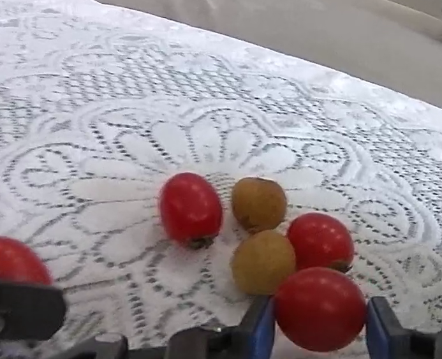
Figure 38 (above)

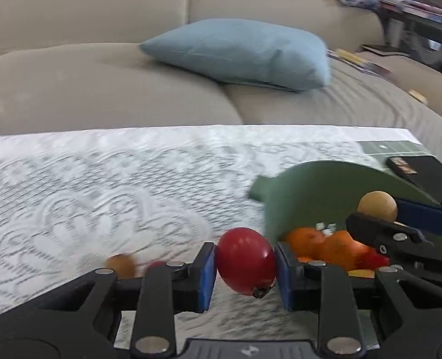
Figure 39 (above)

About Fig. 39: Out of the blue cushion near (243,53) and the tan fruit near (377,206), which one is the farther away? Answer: Probably the blue cushion.
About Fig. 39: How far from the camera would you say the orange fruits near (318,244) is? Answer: 0.279 meters from the camera.
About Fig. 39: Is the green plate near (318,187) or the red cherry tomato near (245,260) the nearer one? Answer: The red cherry tomato is closer to the camera.
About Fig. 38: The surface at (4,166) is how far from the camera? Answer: I'd say 0.252 meters.
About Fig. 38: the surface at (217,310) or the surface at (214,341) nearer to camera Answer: Pretty sure it's the surface at (214,341).
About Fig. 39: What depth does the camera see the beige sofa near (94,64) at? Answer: Close to 0.725 meters.
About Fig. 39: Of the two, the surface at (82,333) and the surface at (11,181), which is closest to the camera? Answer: That's the surface at (82,333).
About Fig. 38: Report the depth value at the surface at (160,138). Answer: The depth is 0.298 meters.
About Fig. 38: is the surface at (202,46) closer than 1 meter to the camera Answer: Yep
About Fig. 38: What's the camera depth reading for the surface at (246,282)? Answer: I'd estimate 0.194 meters.
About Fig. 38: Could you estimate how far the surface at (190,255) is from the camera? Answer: The camera is 0.216 meters from the surface at (190,255).
